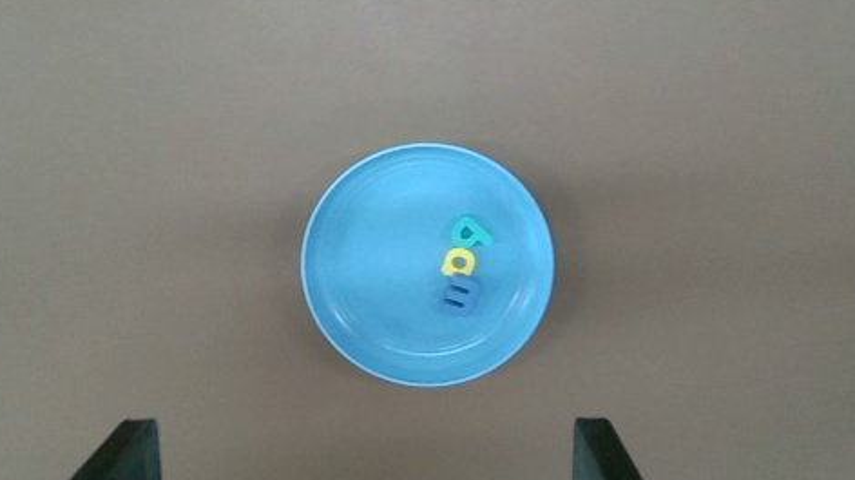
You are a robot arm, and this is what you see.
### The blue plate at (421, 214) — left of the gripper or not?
No

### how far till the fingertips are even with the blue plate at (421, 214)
0.402 meters

